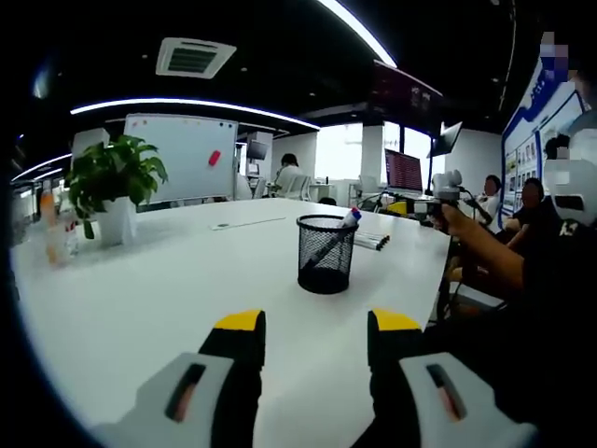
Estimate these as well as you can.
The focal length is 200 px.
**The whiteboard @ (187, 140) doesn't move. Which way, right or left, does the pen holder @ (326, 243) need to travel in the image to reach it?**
left

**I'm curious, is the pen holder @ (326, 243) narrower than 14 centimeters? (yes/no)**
yes

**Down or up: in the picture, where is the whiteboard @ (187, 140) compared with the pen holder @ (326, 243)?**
up

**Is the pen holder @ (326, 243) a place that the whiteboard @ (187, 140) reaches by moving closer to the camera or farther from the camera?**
closer

